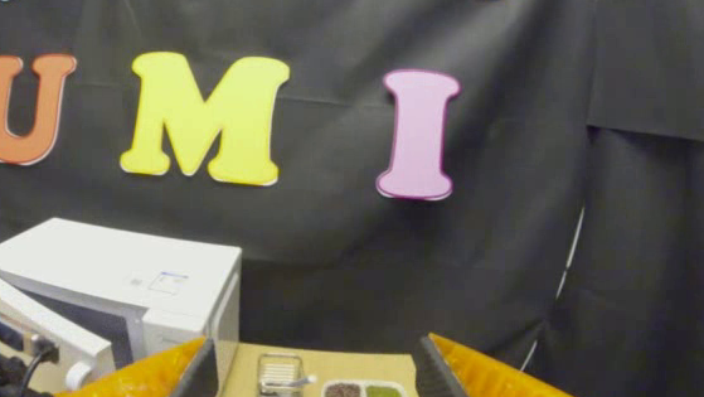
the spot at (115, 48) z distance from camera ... 72.8 centimetres
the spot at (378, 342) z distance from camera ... 96.1 centimetres
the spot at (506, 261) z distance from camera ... 93.9 centimetres
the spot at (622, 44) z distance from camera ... 70.7 centimetres
